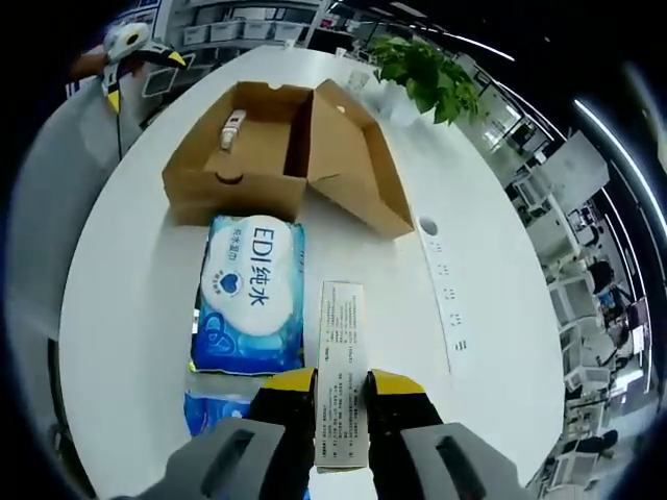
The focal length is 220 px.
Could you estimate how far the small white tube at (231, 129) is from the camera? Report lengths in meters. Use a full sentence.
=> In this image, the depth of the small white tube at (231, 129) is roughly 0.28 meters.
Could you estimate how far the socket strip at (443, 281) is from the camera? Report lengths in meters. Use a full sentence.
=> In this image, the depth of the socket strip at (443, 281) is roughly 0.33 meters.
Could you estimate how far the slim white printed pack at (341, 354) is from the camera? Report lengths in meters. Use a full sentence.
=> In this image, the depth of the slim white printed pack at (341, 354) is roughly 0.11 meters.
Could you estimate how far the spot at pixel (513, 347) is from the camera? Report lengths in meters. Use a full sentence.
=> In this image, the depth of the spot at pixel (513, 347) is roughly 0.33 meters.
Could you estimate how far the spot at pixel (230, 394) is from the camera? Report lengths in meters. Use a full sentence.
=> In this image, the depth of the spot at pixel (230, 394) is roughly 0.17 meters.
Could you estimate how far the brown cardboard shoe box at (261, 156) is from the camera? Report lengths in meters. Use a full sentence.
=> In this image, the depth of the brown cardboard shoe box at (261, 156) is roughly 0.31 meters.
